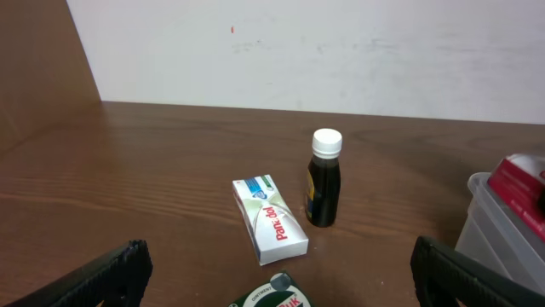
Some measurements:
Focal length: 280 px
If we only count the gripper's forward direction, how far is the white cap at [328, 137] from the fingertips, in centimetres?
18.5 cm

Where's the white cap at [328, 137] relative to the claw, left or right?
right

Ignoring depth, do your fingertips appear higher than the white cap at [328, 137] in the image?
no

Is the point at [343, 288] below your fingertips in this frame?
yes

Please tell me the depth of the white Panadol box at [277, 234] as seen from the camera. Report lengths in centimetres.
27.6 cm

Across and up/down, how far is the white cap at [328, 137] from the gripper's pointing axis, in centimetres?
right: 5.3 cm; down: 3.5 cm

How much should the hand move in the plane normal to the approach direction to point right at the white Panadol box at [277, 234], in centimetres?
right: 0.3 cm; down: 12.2 cm

